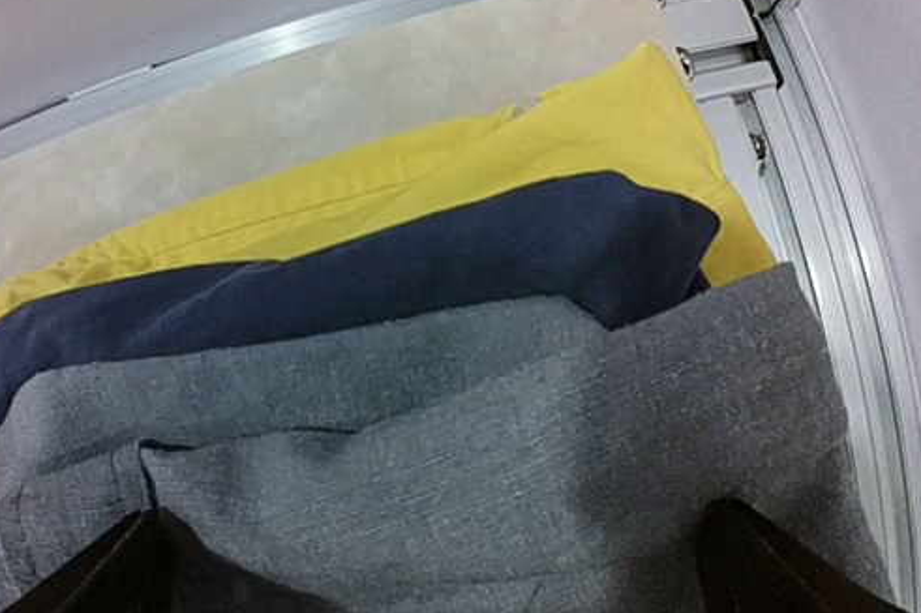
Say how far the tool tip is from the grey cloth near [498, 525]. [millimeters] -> 20
